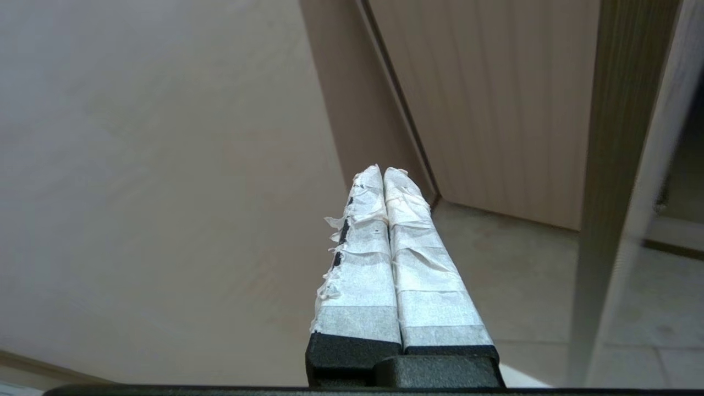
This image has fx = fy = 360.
**Say the depth of point column 5, row 242. Report lengths in m.**
~0.322 m.

**Please report the distance between the lens and point column 290, row 350. Report lengths in m.**
~0.680 m.

**hey which is further back, point column 352, row 101 or point column 433, row 184**
Point column 433, row 184.

**How far from point column 170, row 148 is point column 433, row 184? Report lengths in m.**
~0.687 m.

**Point column 503, row 60 to point column 290, row 350, how far? Report lengths in m.**
~0.620 m.

